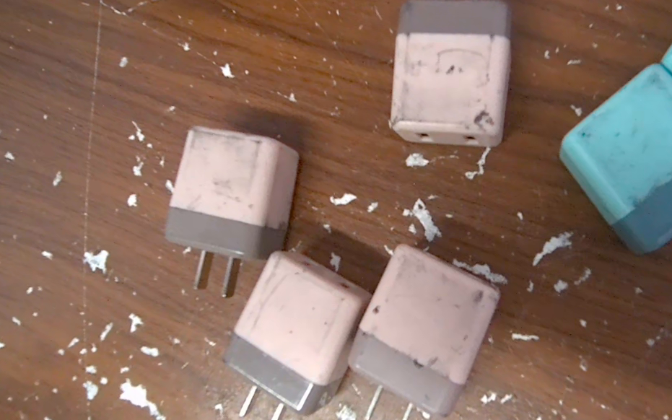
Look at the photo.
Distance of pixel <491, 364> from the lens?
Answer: around 0.180 metres
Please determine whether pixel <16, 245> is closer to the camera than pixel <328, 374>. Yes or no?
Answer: no
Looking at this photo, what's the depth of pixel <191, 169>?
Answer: around 0.202 metres
